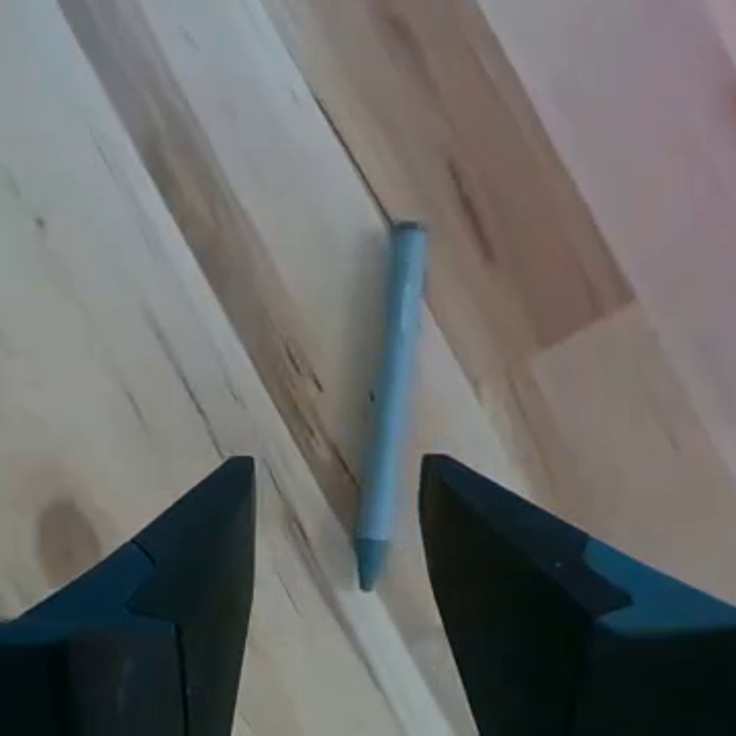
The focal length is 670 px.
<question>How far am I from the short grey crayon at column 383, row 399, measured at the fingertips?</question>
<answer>Around 2.2 inches.</answer>
